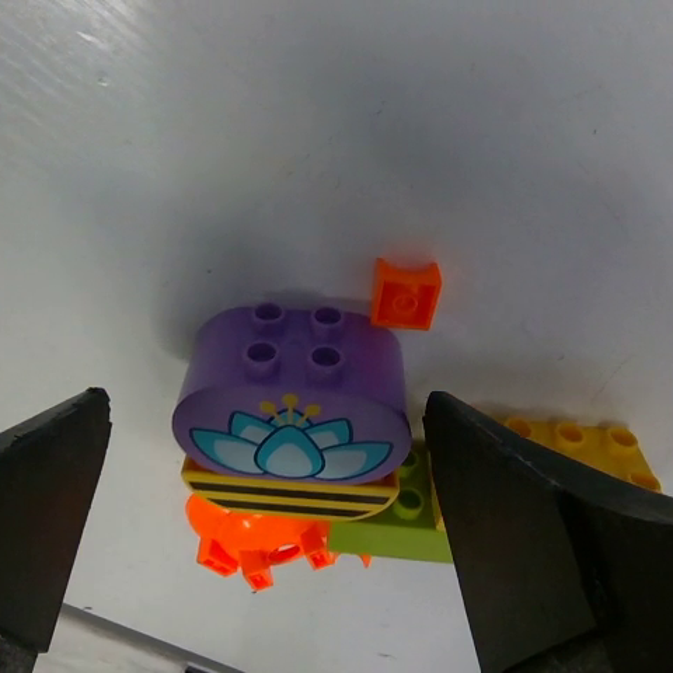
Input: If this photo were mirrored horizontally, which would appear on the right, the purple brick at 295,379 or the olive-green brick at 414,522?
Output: the purple brick
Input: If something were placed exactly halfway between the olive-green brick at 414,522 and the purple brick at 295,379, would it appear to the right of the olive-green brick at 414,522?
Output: no
